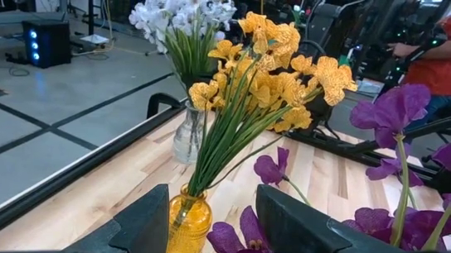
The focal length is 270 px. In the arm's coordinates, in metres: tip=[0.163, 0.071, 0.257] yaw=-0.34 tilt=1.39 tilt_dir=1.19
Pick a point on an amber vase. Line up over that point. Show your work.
Amber vase: pixel (187, 236)
Where the gripper would land: below the picture
Gap right in the picture: about 0.026 m
Gap up in the picture: about 0.155 m
Picture right, in the arm's axes = (cos(yaw), sin(yaw)) = (cos(-0.34), sin(-0.34)) = (0.943, -0.333)
Picture up, in the arm's axes = (-sin(yaw), cos(yaw)) = (0.333, 0.943)
Move = gap right * picture right + gap up * picture up = 0.026 * (0.943, -0.333) + 0.155 * (0.333, 0.943) = (0.076, 0.138) m
Target = tip + move = (0.163, 0.071) + (0.076, 0.138) = (0.239, 0.209) m
Distance to move = sqrt(0.076^2 + 0.138^2) = 0.158 m
Lined up already (within 0.02 m)? 0.158 >= 0.02, so no
